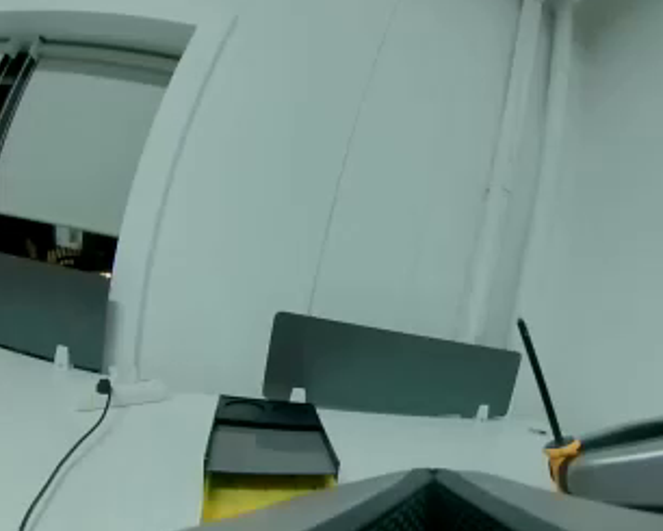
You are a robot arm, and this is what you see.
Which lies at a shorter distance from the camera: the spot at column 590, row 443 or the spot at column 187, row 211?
the spot at column 590, row 443
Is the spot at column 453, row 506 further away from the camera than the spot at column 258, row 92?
no
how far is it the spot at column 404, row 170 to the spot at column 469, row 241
32.8 centimeters
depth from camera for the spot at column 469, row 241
105.5 centimeters
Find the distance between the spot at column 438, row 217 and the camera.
104.6 centimeters
